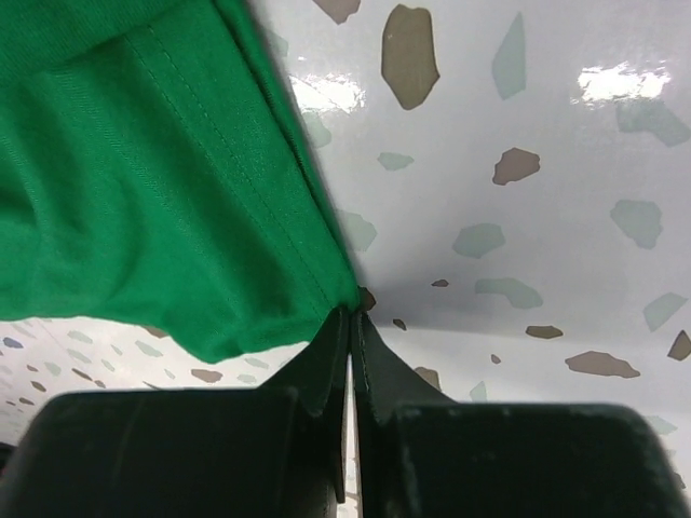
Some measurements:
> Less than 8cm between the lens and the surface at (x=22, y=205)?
no
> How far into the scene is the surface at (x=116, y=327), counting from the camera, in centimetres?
20.9cm
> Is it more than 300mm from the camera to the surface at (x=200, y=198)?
no
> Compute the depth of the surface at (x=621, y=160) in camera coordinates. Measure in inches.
3.5in
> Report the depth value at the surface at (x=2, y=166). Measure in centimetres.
13.6cm
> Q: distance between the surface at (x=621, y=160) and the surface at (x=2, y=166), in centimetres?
17.8cm
